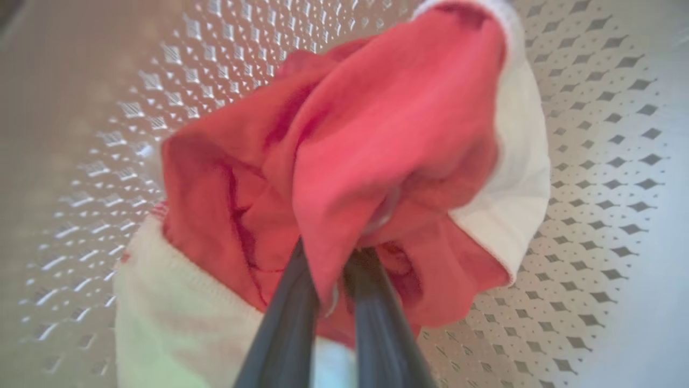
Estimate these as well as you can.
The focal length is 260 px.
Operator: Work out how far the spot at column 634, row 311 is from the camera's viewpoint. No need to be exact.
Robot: 11 cm
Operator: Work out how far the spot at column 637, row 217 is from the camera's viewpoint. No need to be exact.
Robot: 12 cm
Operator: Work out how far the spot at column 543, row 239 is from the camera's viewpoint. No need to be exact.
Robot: 16 cm
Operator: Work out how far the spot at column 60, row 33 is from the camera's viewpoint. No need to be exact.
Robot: 18 cm
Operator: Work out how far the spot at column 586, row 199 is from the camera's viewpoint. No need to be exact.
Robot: 14 cm
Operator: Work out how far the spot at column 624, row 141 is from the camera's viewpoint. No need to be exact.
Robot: 13 cm
